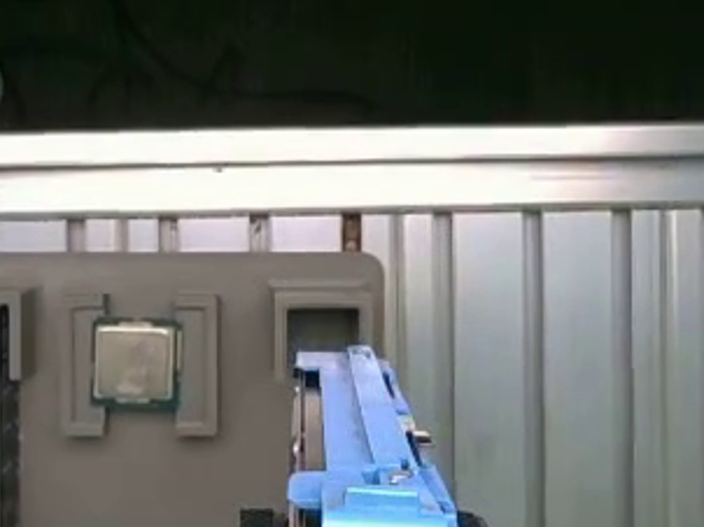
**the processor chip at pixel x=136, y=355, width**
3.5 cm

